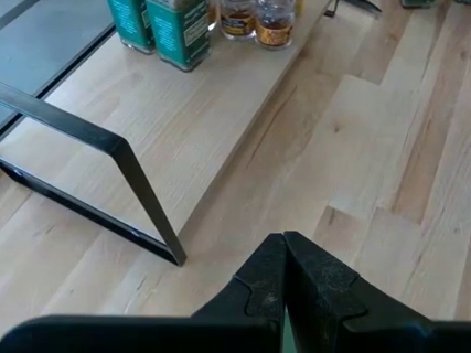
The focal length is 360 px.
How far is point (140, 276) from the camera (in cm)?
31.0
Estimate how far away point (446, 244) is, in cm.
32.6
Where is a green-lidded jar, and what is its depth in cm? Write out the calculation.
Location: (171, 27)
Edges: (154, 29), (208, 22)
Span in pixels = sqrt((208 - 154)^2 + (29 - 22)^2) = 54 px
True span: about 5.3 cm
Depth = focal length * true span / span in pixels = 360 * 5.3 / 54 = 35.3 cm
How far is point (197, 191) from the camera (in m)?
0.302
